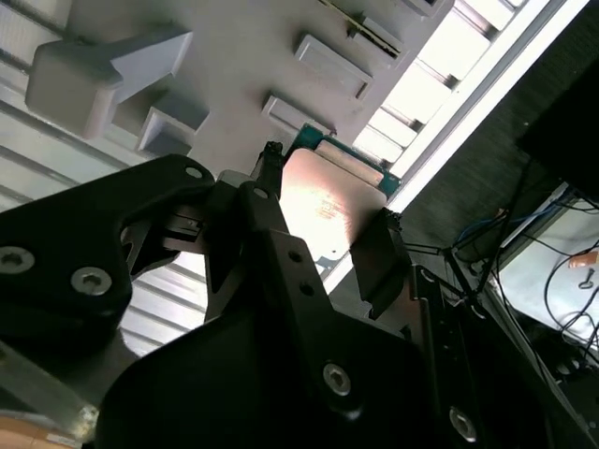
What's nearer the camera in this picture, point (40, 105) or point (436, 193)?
Point (40, 105).
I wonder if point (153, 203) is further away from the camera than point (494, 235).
No.
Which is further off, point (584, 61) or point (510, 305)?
Point (510, 305).
